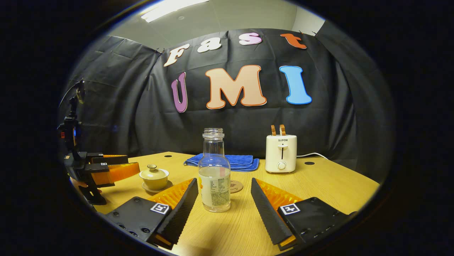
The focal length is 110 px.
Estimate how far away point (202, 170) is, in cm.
17.3
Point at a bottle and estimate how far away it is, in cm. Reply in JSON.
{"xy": [215, 174], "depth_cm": 16.7}
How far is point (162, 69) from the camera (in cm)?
89.6
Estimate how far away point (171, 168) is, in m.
0.468
